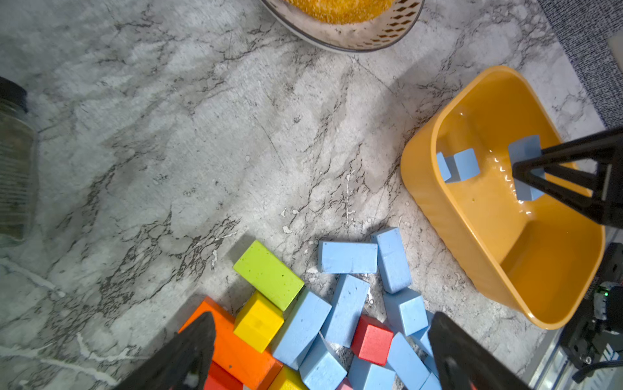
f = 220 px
Q1. If this image were rotated 180 degrees, which side of the yellow cube at (x=258, y=324) would the gripper be on, right or left?
A1. left

Q2. Which side of centre would the yellow tray at (x=526, y=249) appear on in a copy of this photo wrongly mirrored left-to-right twice, right or left?
A2. right

